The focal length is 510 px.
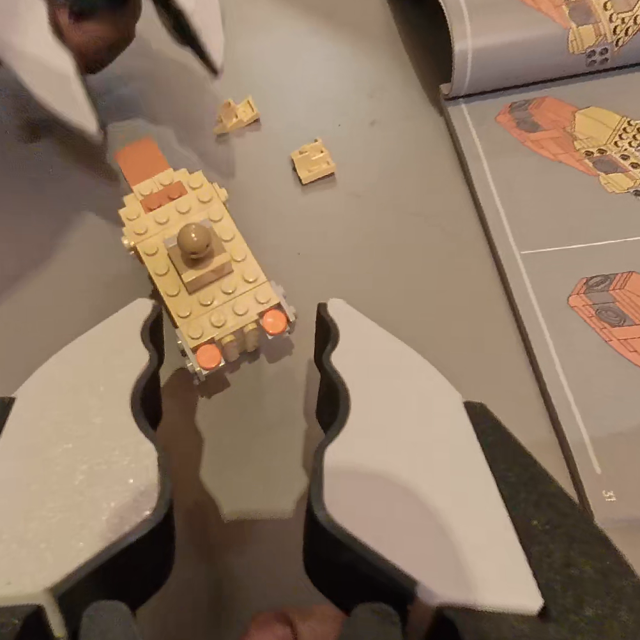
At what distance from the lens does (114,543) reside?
62mm

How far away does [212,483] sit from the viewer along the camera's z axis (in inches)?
6.52

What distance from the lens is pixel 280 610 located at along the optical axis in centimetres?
14.5

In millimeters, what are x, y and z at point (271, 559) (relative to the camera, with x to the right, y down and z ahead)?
(-17, 74, 153)

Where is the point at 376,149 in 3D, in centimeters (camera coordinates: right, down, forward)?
(2.1, -7.6, 24.6)

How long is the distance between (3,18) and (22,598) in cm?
18.3

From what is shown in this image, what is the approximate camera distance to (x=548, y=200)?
0.713 ft

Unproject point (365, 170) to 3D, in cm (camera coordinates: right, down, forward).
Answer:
(1.6, -6.5, 23.9)

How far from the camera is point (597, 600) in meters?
0.067

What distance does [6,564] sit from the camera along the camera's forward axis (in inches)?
2.27

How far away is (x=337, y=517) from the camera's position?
0.072 metres

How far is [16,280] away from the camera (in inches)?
8.58

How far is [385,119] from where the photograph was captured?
0.840 feet
